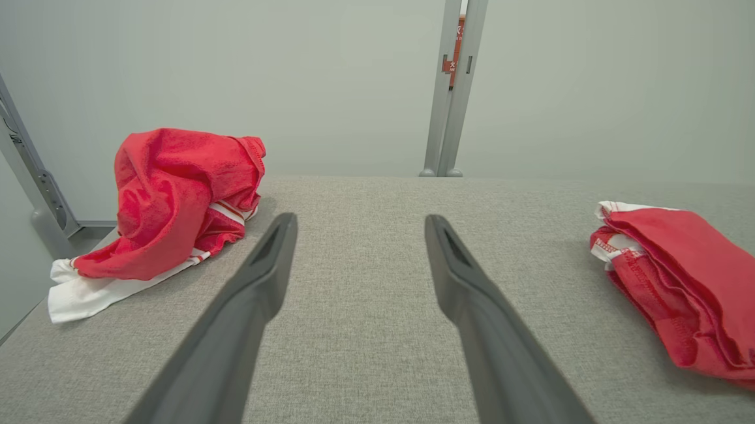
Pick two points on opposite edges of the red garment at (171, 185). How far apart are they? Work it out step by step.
Real size ~ 13.2 cm
Edges: (162, 272), (177, 129)
Apparent size = sqrt((177 - 162)**2 + (272 - 129)**2) = 144 px
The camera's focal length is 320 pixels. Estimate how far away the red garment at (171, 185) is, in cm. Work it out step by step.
Distance = focal length * real size / apparent size = 320 * 13.2 / 144 = 29.3 cm
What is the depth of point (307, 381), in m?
0.215
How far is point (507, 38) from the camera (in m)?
0.631
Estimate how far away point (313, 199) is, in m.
0.411
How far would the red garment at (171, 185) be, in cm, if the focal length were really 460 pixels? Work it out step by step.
Distance = focal length * real size / apparent size = 460 * 13.2 / 144 = 42.2 cm
